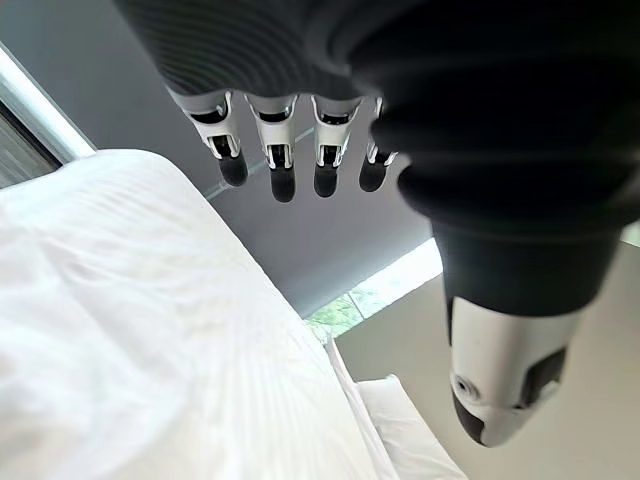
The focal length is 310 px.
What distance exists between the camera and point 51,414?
12.8 centimetres

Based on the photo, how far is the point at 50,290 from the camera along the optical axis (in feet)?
0.556

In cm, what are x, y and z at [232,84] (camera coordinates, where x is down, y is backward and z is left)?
(-4.6, -8.3, 2.5)

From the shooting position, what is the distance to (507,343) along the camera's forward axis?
75mm

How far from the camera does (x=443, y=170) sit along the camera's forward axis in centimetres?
6.1

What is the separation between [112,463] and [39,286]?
0.103 meters

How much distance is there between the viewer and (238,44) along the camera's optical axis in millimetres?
68

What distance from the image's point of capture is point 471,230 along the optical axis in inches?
2.47

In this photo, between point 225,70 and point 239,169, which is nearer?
point 225,70

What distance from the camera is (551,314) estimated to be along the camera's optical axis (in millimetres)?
67

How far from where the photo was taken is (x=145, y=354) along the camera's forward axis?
0.567 feet

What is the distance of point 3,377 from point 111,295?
0.065m

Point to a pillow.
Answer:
(410, 441)

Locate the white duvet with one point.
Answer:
(131,351)

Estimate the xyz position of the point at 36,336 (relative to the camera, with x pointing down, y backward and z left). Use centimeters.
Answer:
(3.7, -14.9, 13.8)

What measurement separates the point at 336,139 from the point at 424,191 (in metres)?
0.105

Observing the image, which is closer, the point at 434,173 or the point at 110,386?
the point at 434,173

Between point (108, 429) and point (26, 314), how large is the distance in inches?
2.89

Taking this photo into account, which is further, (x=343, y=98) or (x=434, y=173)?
(x=343, y=98)
